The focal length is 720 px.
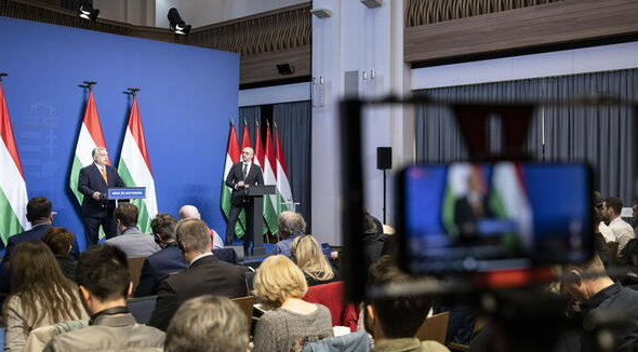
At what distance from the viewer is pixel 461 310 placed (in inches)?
154

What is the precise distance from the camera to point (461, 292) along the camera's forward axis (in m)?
0.74

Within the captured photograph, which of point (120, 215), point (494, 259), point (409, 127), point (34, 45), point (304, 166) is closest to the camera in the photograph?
point (494, 259)

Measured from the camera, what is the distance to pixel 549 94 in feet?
31.2

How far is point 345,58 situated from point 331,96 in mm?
663

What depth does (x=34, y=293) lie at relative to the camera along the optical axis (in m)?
3.15

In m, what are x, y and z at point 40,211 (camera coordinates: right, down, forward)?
(-2.06, 0.26, 5.47)

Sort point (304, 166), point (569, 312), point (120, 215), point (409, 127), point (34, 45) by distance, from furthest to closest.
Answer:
point (304, 166), point (409, 127), point (34, 45), point (120, 215), point (569, 312)

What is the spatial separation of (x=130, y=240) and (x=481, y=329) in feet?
10.8

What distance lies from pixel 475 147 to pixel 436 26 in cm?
1018

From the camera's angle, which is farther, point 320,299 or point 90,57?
point 90,57

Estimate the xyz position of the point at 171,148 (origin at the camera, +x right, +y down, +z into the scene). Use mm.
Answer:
(-2040, -382, 10116)

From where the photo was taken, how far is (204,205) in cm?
1045

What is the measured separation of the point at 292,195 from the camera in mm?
13548

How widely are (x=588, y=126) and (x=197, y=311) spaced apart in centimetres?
848

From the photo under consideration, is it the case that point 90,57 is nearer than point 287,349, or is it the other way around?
point 287,349

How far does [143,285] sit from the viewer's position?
14.9ft

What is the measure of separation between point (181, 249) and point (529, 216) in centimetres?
375

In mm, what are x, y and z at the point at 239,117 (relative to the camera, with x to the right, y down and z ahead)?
(-1549, -1155, 14217)

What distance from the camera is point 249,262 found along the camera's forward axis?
25.4ft

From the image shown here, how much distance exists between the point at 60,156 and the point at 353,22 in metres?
5.07

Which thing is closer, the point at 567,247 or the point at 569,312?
the point at 567,247

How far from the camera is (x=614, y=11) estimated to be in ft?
28.6
